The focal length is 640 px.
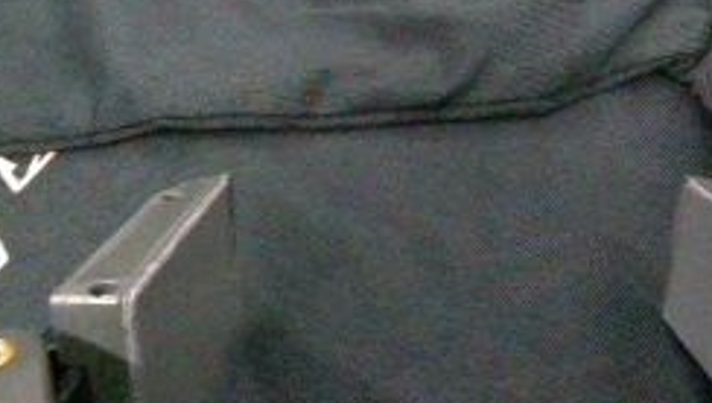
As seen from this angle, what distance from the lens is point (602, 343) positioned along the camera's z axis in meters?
0.099

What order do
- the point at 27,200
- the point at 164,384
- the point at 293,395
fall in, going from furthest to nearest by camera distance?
1. the point at 27,200
2. the point at 293,395
3. the point at 164,384

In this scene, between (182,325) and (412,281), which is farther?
(412,281)

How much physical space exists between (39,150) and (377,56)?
73 mm

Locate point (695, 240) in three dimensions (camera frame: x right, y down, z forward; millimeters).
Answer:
(45, 5, 82)

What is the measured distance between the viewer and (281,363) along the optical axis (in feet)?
0.347

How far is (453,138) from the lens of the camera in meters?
0.121

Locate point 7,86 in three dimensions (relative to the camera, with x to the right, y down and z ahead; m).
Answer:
(-0.077, -0.026, 0.144)

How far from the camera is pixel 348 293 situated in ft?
0.360

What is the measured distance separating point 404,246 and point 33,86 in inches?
3.59

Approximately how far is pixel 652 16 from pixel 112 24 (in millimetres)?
113

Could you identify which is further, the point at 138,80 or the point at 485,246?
the point at 138,80

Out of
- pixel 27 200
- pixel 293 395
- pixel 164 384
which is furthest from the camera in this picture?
pixel 27 200

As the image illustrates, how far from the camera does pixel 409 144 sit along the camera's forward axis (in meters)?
0.121

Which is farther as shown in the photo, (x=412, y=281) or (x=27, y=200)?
(x=27, y=200)

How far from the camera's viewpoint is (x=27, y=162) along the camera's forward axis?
13.5 cm

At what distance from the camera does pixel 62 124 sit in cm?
13.5

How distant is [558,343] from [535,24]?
0.187ft

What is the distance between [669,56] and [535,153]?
3.1 centimetres

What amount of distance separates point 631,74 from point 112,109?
0.103 m

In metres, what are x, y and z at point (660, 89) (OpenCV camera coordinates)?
(0.058, -0.021, 0.117)

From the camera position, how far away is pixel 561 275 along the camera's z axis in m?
0.105

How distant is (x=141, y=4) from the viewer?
5.66 inches
